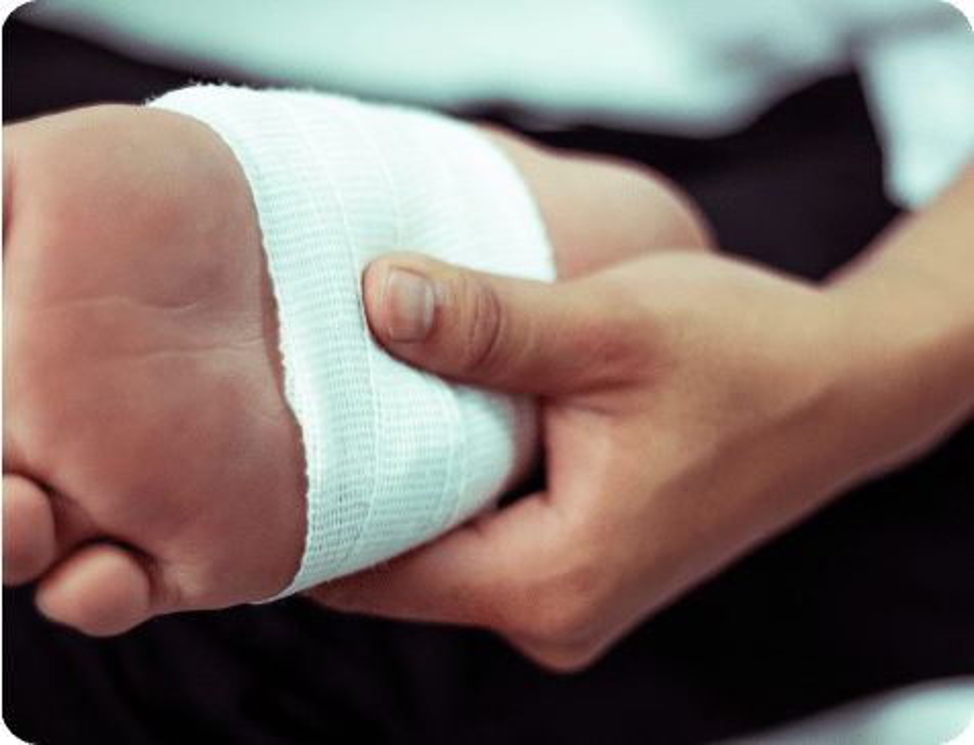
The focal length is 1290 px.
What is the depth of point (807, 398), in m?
0.306
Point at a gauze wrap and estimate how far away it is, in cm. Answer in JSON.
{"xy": [326, 340], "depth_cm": 24.2}
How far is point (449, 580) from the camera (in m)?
0.275
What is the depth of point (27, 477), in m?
0.209
